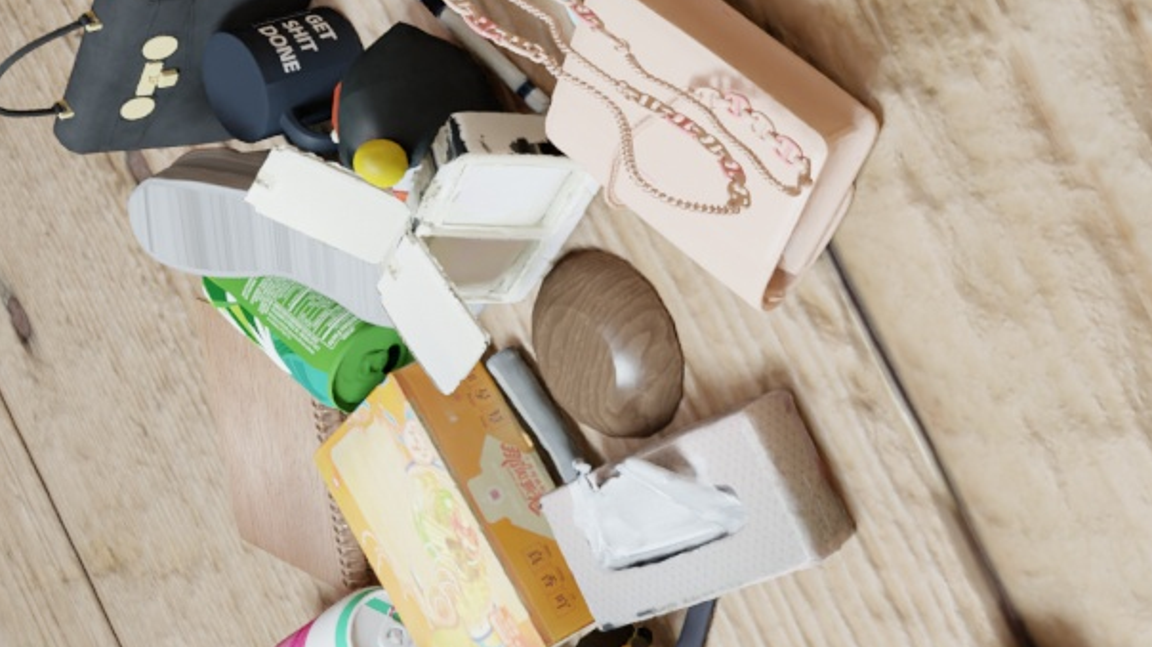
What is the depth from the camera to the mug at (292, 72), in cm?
110.3
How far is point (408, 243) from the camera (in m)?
0.895
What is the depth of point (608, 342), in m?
1.001
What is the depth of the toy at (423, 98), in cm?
102.2
